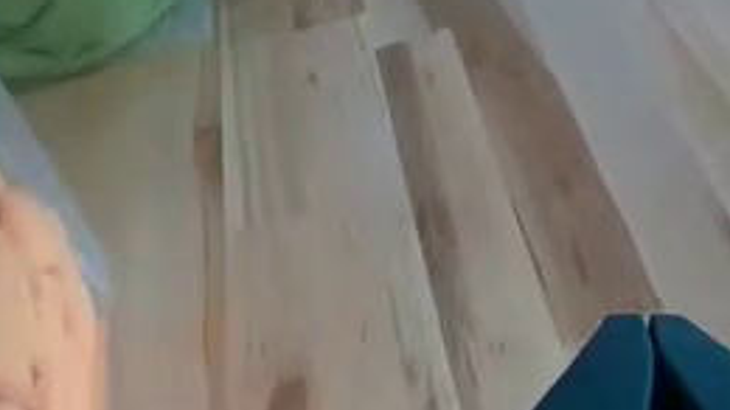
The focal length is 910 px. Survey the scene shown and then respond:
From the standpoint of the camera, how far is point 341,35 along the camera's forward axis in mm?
548

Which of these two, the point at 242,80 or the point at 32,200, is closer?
the point at 32,200

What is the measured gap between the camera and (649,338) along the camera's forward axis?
94 mm

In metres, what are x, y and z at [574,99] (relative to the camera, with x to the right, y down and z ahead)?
(0.105, -0.053, 0.451)

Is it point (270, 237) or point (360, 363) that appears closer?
point (360, 363)

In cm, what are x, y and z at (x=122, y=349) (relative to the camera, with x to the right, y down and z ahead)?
(-10.1, 6.2, 42.4)

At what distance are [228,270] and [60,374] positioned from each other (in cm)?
9.5

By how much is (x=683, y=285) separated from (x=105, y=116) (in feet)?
1.132

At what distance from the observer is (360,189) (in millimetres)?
450

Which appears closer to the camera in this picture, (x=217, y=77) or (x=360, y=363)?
(x=360, y=363)

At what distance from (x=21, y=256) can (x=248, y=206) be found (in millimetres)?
125

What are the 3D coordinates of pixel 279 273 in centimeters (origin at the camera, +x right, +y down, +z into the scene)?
(-3.6, 3.1, 42.7)

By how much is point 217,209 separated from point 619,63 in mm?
214

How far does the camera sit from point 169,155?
51.2cm

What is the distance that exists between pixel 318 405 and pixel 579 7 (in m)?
0.270

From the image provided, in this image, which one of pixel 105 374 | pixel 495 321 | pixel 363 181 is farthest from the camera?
pixel 363 181

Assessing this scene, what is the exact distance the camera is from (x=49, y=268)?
38.6 centimetres

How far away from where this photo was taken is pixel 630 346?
9.1 centimetres

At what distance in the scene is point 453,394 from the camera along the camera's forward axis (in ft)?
1.160

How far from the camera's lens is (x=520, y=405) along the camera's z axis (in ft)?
1.119

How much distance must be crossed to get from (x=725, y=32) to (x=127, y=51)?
14.00 inches

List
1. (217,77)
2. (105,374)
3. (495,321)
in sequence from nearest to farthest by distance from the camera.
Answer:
1. (495,321)
2. (105,374)
3. (217,77)

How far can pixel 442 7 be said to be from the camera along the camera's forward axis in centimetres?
54.1
